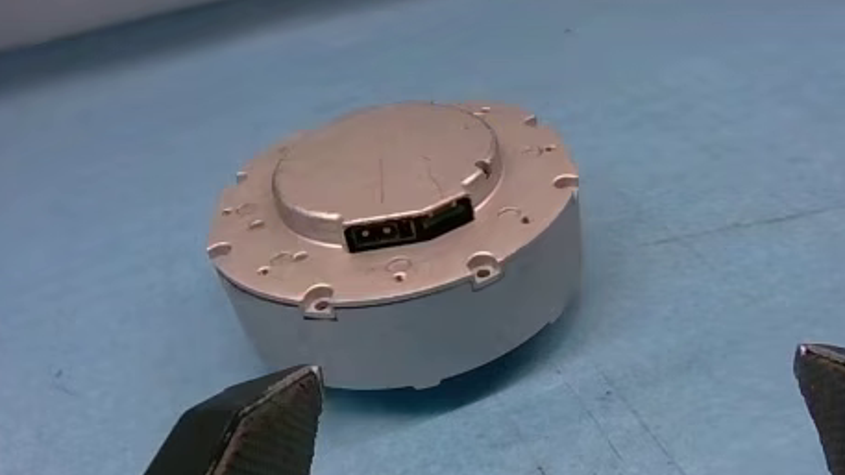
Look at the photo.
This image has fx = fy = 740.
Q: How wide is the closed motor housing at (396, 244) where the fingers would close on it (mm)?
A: 92
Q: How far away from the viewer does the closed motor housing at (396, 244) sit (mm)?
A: 172
